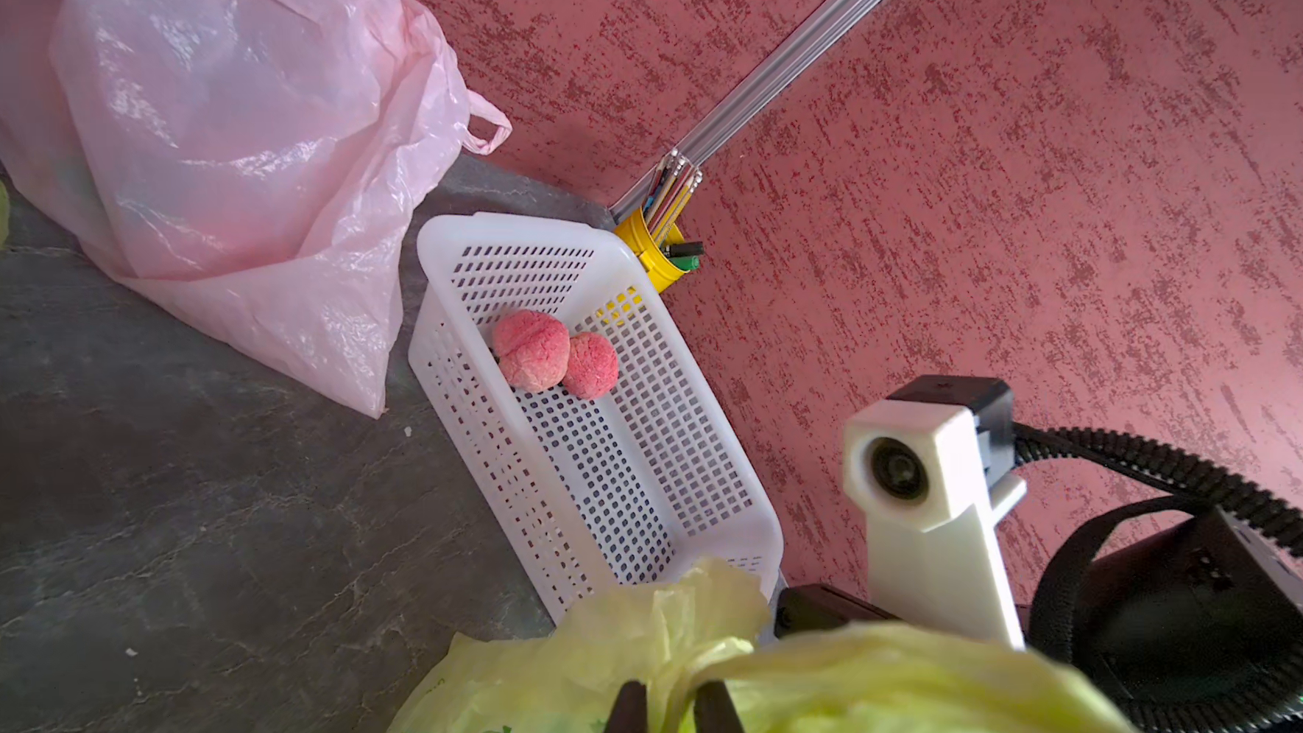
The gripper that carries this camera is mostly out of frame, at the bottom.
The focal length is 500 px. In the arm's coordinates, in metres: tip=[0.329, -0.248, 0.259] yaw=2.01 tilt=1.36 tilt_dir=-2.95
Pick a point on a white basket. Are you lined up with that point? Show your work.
White basket: pixel (522, 225)
Spot straight below the gripper: (674, 701)
Error right in the picture ≈ -0.024 m
Error up in the picture ≈ 0.332 m
Picture right, in the arm's axes = (cos(yaw), sin(yaw)) = (cos(2.01), sin(2.01)) = (-0.425, 0.905)
Picture up, in the arm's axes = (-sin(yaw), cos(yaw)) = (-0.905, -0.425)
Move = error right * picture right + error up * picture up = -0.024 * (-0.425, 0.905) + 0.332 * (-0.905, -0.425) = (-0.290, -0.163) m
Target = tip + move = (0.329, -0.248) + (-0.290, -0.163) = (0.039, -0.411) m
Distance to move = sqrt((-0.290)^2 + (-0.163)^2) = 0.333 m
Lined up (within 0.02 m)? 0.333 >= 0.02, so no
